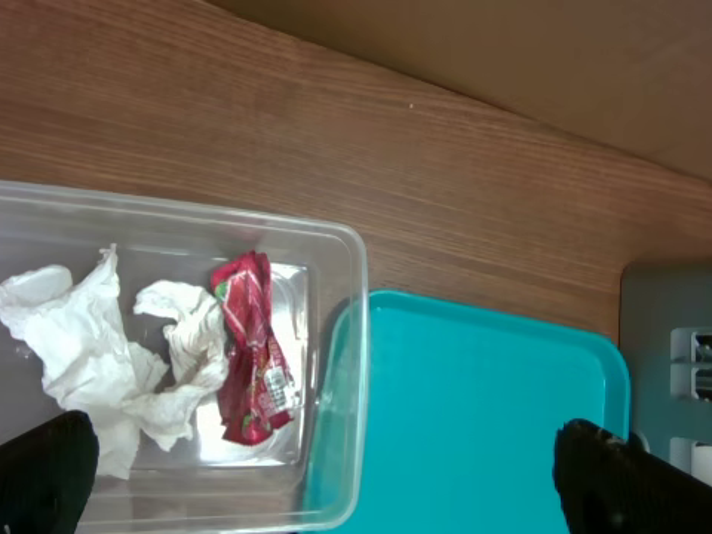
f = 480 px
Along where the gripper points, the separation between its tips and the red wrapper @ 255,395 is 19.8 centimeters.
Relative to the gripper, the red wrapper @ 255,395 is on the left.
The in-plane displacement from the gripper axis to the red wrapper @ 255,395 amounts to 5.2 centimeters left and 16.0 centimeters down.
